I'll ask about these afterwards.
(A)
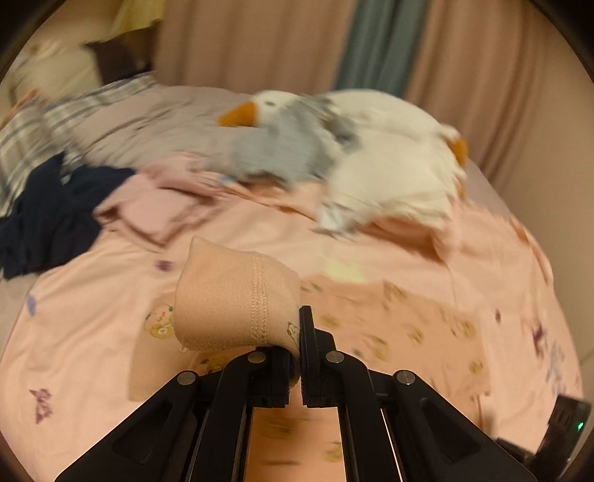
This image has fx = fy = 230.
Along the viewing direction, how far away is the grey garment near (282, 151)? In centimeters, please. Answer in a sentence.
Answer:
The image puts the grey garment near (282, 151) at a depth of 40.6 cm.
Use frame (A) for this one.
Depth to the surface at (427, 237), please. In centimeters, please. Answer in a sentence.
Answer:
The surface at (427, 237) has a depth from the camera of 39.3 cm.
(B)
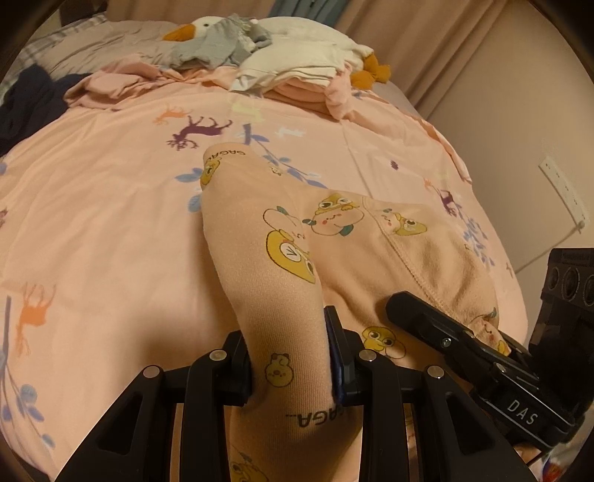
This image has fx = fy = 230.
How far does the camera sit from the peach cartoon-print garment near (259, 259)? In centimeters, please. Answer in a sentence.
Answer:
From the viewpoint of this photo, the peach cartoon-print garment near (259, 259) is 9.1 cm away.
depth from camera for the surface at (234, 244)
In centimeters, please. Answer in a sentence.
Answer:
Relative to the camera, the surface at (234, 244) sits at a depth of 9.8 cm.
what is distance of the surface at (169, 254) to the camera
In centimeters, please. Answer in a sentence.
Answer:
The distance from the camera to the surface at (169, 254) is 18.1 cm.
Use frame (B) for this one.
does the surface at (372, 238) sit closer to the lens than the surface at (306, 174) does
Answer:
yes
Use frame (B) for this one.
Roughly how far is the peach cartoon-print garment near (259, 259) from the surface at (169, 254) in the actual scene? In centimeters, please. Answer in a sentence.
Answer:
A string stretched from the peach cartoon-print garment near (259, 259) to the surface at (169, 254) would measure 13.2 cm.
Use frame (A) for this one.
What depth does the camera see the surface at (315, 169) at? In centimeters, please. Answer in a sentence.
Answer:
The camera is separated from the surface at (315, 169) by 42.7 cm.
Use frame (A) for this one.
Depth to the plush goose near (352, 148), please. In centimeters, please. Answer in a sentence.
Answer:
The plush goose near (352, 148) appears at a camera distance of 41.5 cm.
